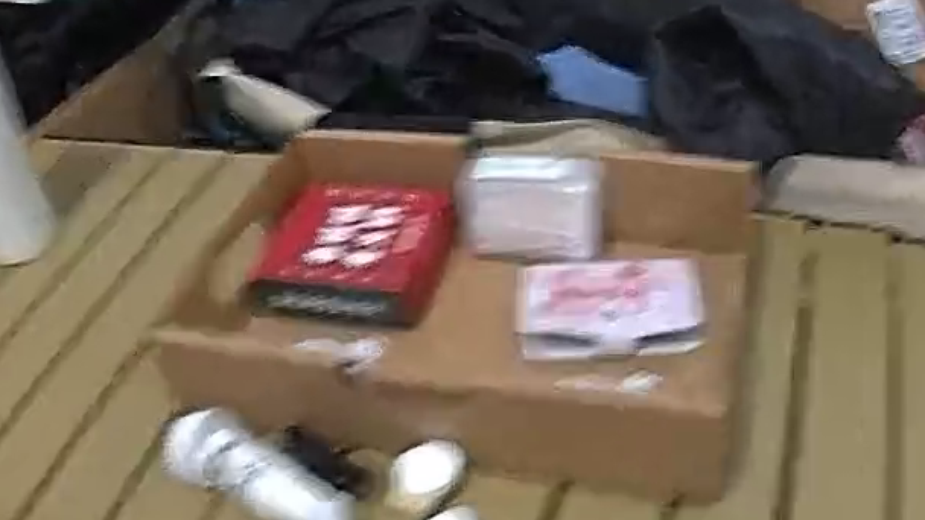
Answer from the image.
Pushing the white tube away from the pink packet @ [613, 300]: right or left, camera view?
Left.
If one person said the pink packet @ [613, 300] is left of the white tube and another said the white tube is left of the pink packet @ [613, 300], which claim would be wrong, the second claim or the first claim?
The first claim.
